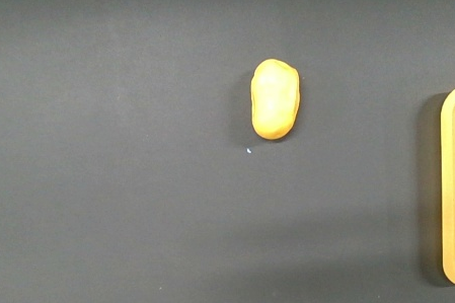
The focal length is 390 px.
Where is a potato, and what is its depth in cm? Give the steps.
Location: (277, 98)
Edge pixels: (275, 59), (275, 139)
Size in the image = 139 - 59 = 80 px
Real size ~ 9.3 cm
Distance = focal length * real size / size in the image = 390 * 9.3 / 80 = 45.3 cm
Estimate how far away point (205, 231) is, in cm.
53.0
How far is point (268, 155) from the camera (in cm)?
51.2
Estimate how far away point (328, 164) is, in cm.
51.4
